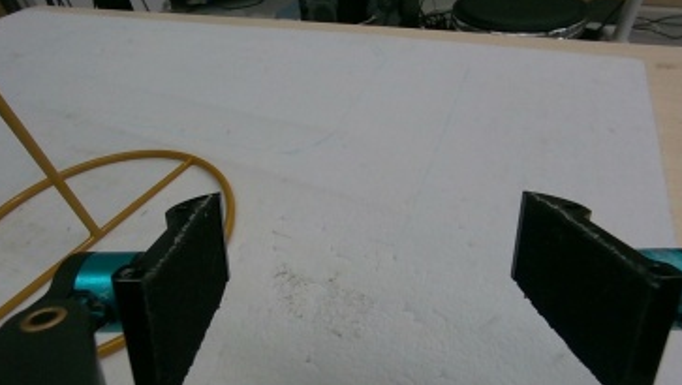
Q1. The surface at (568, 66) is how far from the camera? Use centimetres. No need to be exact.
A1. 33 centimetres.

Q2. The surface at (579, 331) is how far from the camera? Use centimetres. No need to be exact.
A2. 8 centimetres.

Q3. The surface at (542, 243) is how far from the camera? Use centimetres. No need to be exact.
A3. 9 centimetres.

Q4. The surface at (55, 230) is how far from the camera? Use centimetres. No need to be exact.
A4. 23 centimetres.

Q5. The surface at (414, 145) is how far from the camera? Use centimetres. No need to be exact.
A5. 27 centimetres.

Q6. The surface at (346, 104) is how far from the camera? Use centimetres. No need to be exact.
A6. 31 centimetres.

